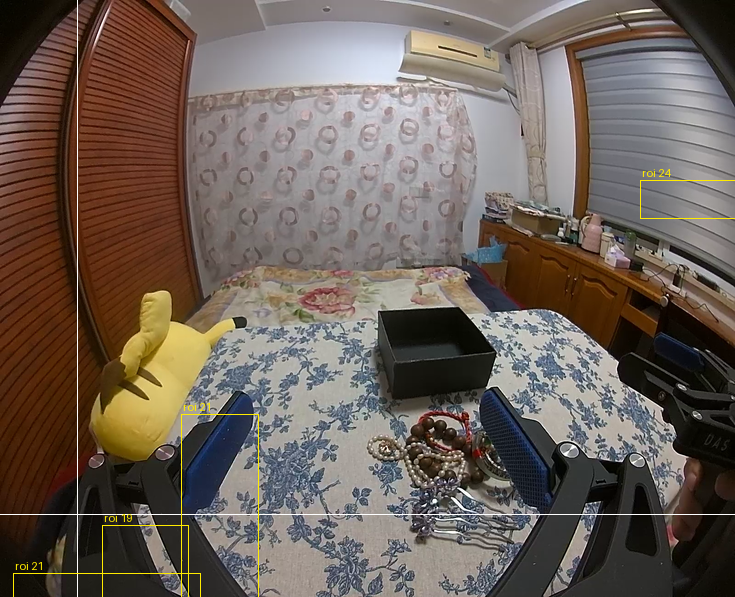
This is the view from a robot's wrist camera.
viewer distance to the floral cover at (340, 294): 1.325 m
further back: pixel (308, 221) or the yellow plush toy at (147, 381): Pixel (308, 221)
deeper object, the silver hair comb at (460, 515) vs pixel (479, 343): Pixel (479, 343)
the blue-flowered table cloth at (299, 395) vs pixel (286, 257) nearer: The blue-flowered table cloth at (299, 395)
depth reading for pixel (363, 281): 1.475 m
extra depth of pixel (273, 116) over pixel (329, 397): 1.346 m
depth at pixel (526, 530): 0.161 m
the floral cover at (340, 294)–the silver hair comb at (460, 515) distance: 1.183 m
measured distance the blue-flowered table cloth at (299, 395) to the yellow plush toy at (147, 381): 0.392 m
